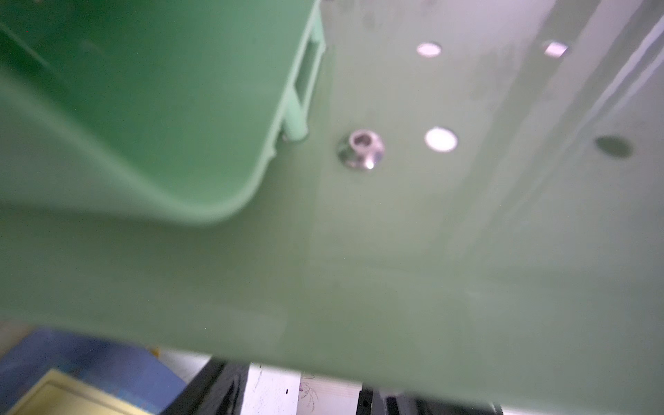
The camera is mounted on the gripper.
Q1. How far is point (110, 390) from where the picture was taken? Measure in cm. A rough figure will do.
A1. 8 cm

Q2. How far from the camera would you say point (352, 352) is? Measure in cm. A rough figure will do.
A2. 3 cm

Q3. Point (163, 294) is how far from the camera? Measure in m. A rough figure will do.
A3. 0.04 m

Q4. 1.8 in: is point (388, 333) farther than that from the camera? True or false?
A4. False

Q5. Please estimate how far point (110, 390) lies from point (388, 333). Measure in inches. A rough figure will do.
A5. 4 in

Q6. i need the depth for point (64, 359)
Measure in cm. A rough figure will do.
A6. 6 cm

